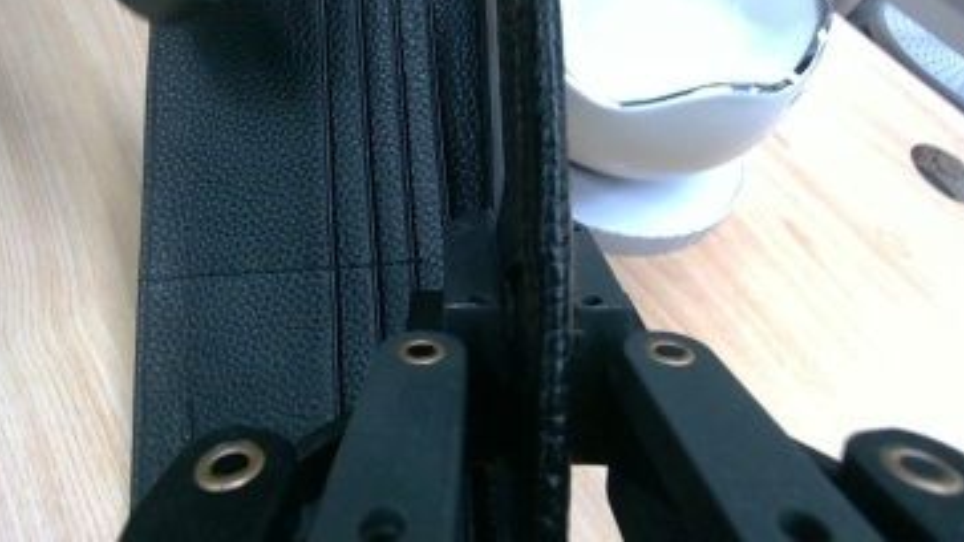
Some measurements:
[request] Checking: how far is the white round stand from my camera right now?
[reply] 26.2 cm
